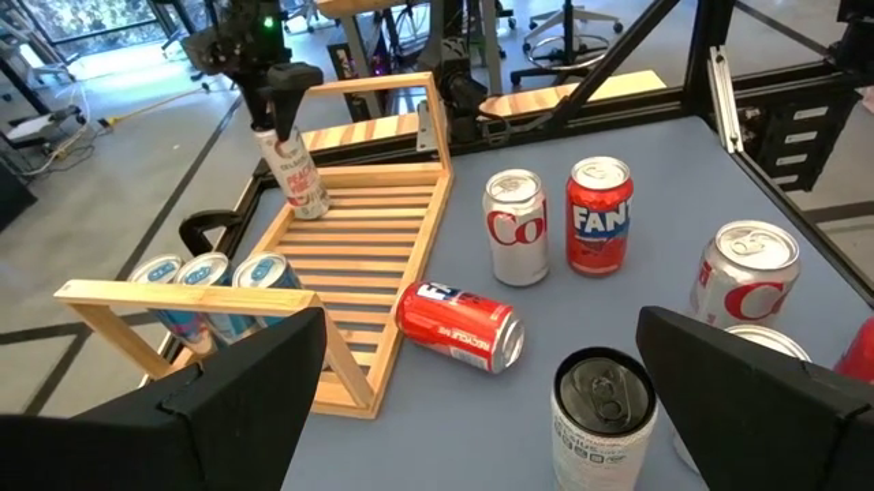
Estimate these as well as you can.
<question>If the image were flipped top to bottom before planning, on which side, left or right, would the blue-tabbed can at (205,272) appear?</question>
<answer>left</answer>
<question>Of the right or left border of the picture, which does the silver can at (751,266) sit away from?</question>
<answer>left</answer>
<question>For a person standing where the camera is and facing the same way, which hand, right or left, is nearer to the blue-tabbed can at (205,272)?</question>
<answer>left</answer>
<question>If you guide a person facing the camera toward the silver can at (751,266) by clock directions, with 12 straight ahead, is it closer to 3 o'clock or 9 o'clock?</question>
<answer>9 o'clock</answer>
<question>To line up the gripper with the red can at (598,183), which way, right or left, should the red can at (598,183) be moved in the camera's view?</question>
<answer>left</answer>
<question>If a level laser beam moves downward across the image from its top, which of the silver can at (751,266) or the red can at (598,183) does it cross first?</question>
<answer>the red can</answer>
